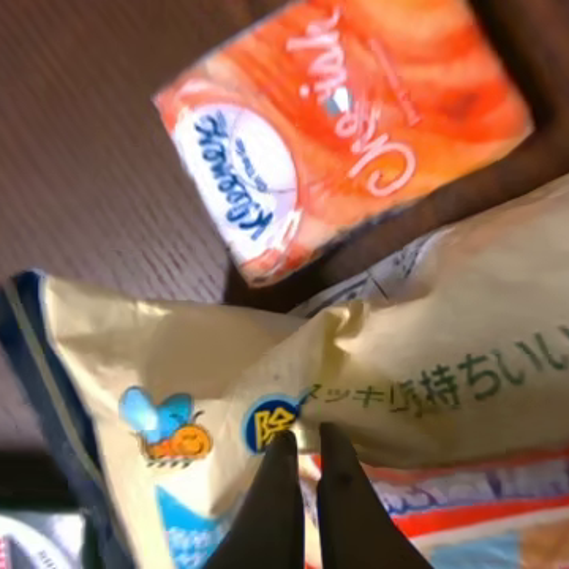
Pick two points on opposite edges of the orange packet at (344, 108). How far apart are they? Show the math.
Actual size ≈ 6.8 cm
Edges: (199, 189), (481, 33)
Apparent size = sqrt((481 - 199)^2 + (189 - 33)^2) = 322 px
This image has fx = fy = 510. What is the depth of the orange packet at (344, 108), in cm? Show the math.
Distance from the camera = focal length * actual size / apparent size = 510 * 6.8 / 322 = 10.8 cm
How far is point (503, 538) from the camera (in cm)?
11.1
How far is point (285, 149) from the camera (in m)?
0.111
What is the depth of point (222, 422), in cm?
8.9
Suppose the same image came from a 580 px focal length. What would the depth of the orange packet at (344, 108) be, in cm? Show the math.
Distance from the camera = focal length * actual size / apparent size = 580 * 6.8 / 322 = 12.2 cm
